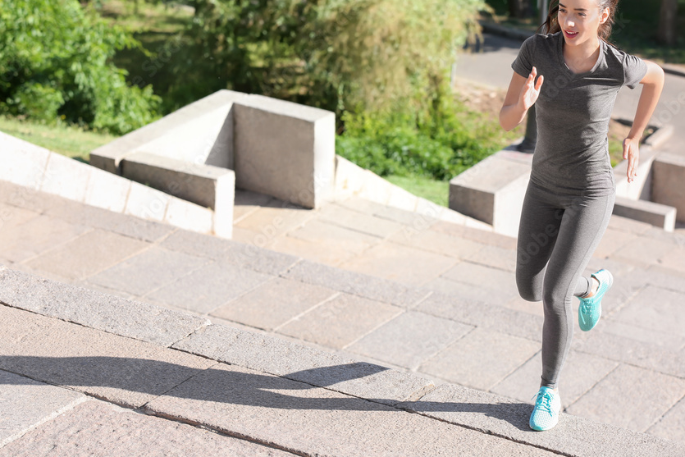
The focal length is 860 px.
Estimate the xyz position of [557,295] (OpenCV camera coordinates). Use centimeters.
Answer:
(83, 26, 332)

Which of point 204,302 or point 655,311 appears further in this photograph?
point 655,311

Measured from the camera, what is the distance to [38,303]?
4.15 meters

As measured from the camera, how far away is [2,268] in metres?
4.44

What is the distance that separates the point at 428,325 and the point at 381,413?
1485mm

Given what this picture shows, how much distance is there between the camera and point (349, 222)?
717 cm

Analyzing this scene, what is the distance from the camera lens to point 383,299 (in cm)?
505

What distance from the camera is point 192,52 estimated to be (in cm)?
1518

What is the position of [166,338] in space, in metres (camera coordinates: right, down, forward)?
(-0.80, 0.50, 3.92)

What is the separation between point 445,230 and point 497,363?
2.64 m

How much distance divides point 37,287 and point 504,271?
11.3 feet

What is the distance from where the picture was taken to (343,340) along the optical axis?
4.63 m

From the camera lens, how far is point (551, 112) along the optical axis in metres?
3.21

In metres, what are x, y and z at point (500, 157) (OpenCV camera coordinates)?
(1.67, -0.75, 9.11)

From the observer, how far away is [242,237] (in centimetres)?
682

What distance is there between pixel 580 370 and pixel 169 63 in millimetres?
12531

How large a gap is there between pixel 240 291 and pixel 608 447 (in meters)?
2.45

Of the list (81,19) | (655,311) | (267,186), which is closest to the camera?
(655,311)

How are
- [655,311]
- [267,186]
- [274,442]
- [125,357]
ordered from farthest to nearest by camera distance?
1. [267,186]
2. [655,311]
3. [125,357]
4. [274,442]

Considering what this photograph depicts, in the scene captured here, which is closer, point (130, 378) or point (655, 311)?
point (130, 378)

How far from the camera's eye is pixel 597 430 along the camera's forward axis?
11.0 ft

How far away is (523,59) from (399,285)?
2.22 meters

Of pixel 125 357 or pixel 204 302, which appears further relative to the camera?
pixel 204 302
